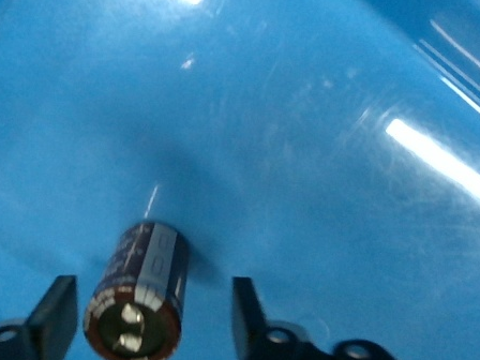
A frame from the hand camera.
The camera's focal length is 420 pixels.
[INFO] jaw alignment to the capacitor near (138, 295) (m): 0.00 left, 0.02 up
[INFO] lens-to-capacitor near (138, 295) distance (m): 0.13
